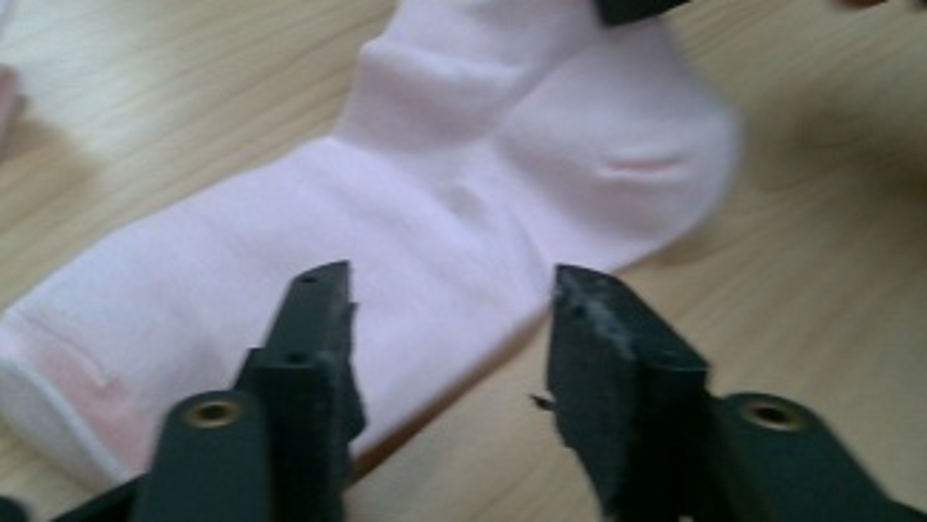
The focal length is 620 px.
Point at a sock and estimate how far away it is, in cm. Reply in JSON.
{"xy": [397, 198], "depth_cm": 16.4}
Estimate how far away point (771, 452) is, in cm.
6.4
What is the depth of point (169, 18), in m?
0.204
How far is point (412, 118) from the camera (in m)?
0.167
